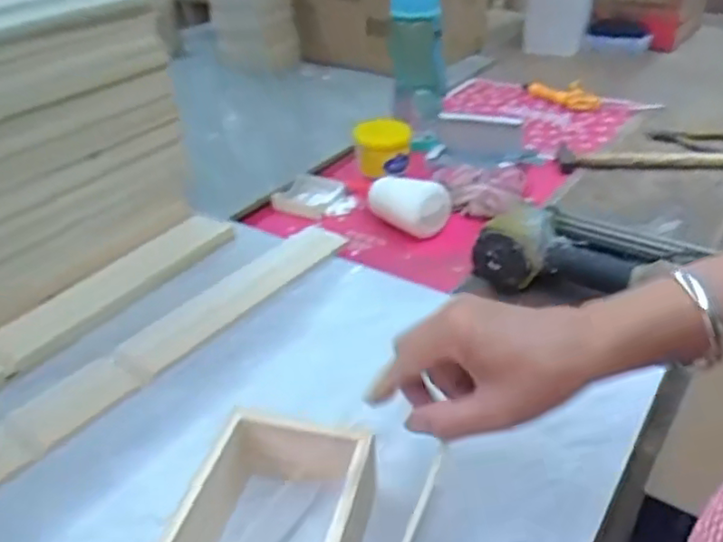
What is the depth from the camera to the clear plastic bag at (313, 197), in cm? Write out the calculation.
Opposite edges: (272, 194), (351, 210)
Actual span across the view ≈ 10.8 cm
Span in pixels = sqrt((351 - 272)^2 + (210 - 194)^2) = 81 px
Focal length ≈ 630 px
Depth = focal length * actual span / span in pixels = 630 * 10.8 / 81 = 84.0 cm
